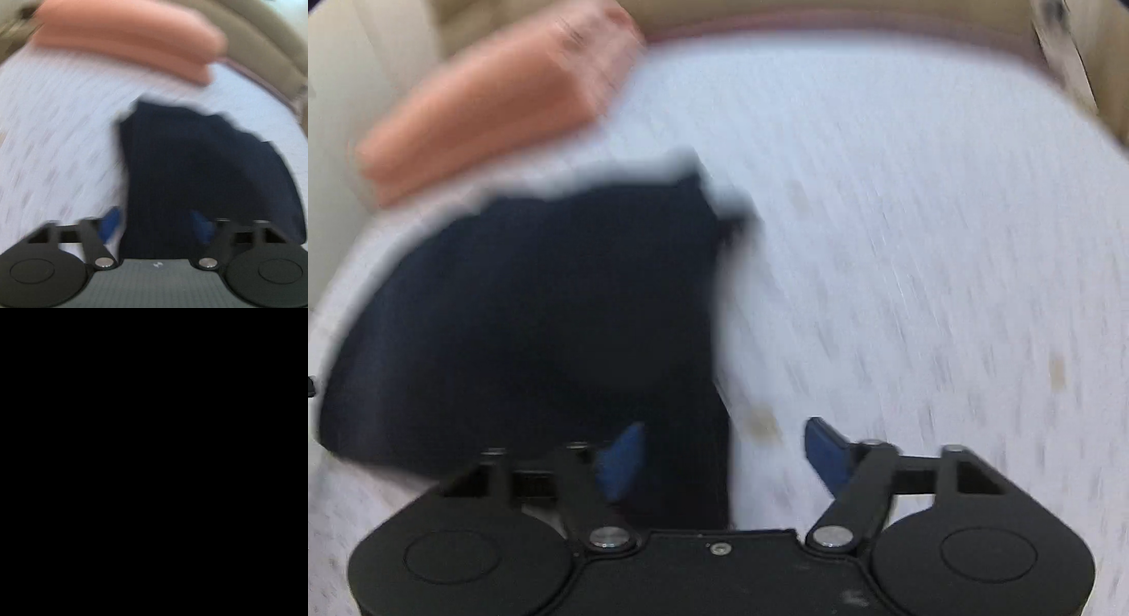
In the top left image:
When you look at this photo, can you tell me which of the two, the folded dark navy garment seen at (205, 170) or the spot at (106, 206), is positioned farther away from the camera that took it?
the folded dark navy garment seen at (205, 170)
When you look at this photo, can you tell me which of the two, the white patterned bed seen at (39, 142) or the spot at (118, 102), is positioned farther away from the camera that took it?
the spot at (118, 102)
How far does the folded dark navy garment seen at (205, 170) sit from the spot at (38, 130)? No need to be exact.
30 centimeters
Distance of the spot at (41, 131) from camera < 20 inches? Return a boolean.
true
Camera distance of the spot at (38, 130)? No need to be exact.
26 centimeters
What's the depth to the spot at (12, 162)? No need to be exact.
21 centimeters
